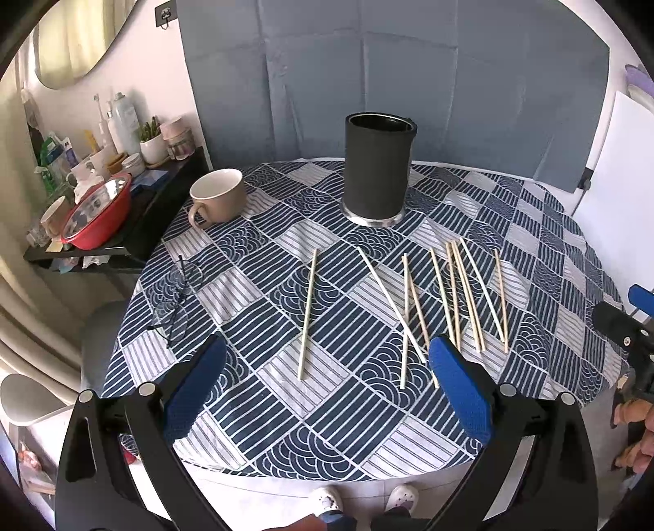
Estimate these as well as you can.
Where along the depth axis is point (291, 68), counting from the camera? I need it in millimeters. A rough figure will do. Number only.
394

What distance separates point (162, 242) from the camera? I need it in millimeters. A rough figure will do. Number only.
393

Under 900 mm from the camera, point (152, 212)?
Yes

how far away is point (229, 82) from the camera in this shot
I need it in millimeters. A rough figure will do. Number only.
409

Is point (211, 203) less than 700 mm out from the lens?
Yes

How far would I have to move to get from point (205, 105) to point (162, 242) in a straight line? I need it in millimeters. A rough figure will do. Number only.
331

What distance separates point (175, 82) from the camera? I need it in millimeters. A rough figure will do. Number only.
386

